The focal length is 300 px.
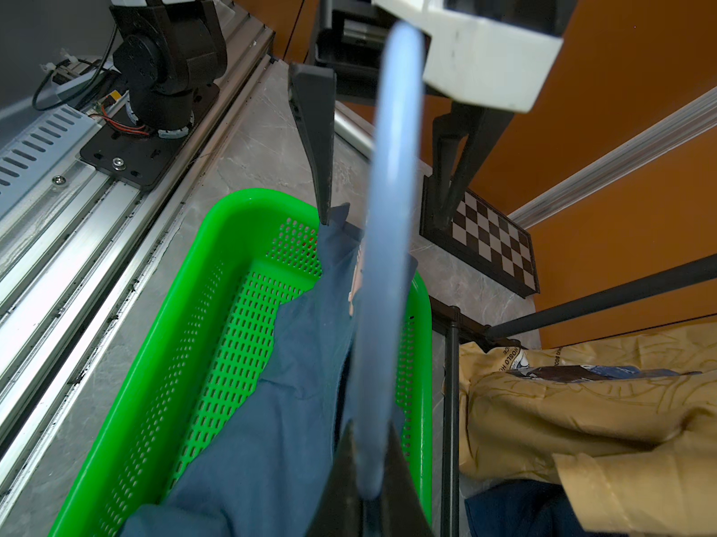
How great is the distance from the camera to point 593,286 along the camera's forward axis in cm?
60.9

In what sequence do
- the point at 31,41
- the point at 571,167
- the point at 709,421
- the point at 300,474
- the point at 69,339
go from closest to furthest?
the point at 709,421
the point at 300,474
the point at 69,339
the point at 31,41
the point at 571,167

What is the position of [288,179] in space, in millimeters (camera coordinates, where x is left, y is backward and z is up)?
(105, -460, 127)

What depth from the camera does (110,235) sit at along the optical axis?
324 millimetres

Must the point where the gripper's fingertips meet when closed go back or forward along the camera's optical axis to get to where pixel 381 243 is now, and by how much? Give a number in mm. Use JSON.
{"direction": "back", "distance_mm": 47}

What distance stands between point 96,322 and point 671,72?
90.1 centimetres

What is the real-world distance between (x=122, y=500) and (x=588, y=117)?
0.85m

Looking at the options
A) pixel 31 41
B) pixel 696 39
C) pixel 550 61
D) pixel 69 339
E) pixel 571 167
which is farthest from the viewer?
pixel 571 167

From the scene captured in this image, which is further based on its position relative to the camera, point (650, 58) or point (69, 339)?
point (650, 58)

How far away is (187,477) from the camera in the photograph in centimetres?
25.7

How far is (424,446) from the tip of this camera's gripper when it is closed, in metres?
0.24

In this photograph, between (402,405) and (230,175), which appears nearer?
(402,405)

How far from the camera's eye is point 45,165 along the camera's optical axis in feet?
1.02

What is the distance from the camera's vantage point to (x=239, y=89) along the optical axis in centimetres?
48.8

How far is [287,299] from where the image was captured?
1.254 ft

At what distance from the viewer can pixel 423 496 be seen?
277mm

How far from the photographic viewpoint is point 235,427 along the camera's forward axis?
0.28 metres

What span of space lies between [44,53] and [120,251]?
0.24 m

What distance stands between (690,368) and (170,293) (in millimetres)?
601

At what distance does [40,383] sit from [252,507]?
206 millimetres

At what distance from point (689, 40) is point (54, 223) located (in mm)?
899

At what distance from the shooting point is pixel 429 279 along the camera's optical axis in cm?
53.9

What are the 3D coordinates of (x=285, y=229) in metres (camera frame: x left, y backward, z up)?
(0.083, -0.346, 0.042)

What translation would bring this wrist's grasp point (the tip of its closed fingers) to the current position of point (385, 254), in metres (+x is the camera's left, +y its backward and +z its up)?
(0.000, 0.047, 0.051)

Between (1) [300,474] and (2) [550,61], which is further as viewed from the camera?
(1) [300,474]

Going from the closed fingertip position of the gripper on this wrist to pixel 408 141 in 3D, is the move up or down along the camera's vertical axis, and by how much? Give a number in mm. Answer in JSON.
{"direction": "up", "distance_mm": 68}

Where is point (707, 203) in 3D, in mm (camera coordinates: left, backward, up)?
(-603, -494, 105)
